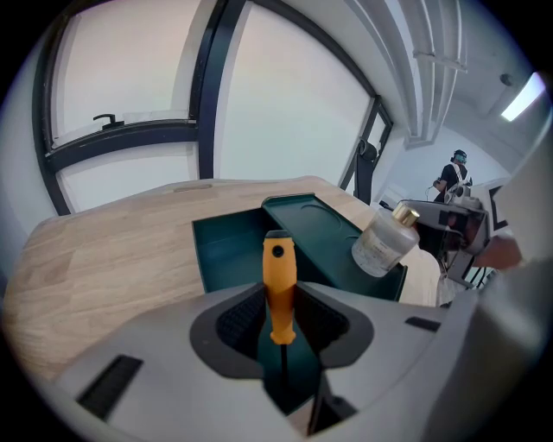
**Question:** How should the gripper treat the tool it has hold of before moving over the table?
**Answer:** Keep a firm grip on its handle.

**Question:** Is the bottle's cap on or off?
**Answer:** It is on.

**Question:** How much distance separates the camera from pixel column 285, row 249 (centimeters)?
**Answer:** 10.4

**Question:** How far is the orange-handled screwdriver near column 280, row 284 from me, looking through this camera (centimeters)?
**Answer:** 10.1

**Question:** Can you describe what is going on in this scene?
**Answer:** A gripper is holding an orange-handled tool over a wooden table with a dark green divided container on it. A clear bottle with a gold cap is at the container's right side. Behind are large frosted windows with dark frames, and a person stands among equipment on the far right.

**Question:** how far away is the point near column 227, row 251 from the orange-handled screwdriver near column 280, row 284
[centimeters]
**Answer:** 12.7

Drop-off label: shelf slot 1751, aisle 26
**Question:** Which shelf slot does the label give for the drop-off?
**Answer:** Slot 1751

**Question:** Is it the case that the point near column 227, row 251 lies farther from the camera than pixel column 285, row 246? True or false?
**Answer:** true

